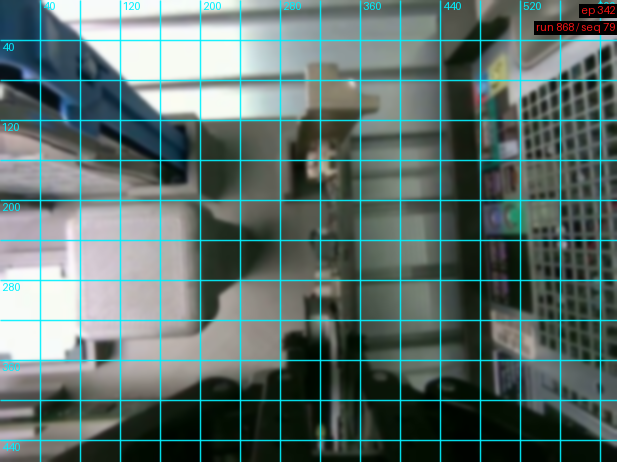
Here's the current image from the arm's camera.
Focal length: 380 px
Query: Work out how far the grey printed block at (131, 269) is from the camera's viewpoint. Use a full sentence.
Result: Seen from the camera, the grey printed block at (131, 269) lies at a depth of 77 millimeters.
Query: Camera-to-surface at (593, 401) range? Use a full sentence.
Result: Measured from the camera, the surface at (593, 401) is 142 millimeters away.
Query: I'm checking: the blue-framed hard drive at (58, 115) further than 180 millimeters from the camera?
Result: nope
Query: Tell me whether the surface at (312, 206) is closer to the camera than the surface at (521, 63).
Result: nope
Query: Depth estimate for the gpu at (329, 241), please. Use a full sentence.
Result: From the lens, the gpu at (329, 241) is about 151 millimeters away.
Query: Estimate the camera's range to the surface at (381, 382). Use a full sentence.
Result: The range from the camera to the surface at (381, 382) is 105 millimeters.
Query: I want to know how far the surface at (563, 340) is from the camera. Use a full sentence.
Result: Along the camera's viewing axis, the surface at (563, 340) is 154 millimeters out.
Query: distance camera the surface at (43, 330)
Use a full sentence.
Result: The distance from the camera to the surface at (43, 330) is 199 millimeters.
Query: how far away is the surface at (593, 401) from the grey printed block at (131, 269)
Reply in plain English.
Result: Straight-line distance, the grey printed block at (131, 269) to the surface at (593, 401): 167 millimeters.
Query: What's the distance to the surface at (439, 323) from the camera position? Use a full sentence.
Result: The image puts the surface at (439, 323) at a depth of 225 millimeters.
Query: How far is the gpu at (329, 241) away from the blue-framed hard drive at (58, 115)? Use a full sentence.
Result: The direct distance between the gpu at (329, 241) and the blue-framed hard drive at (58, 115) works out to 97 millimeters.
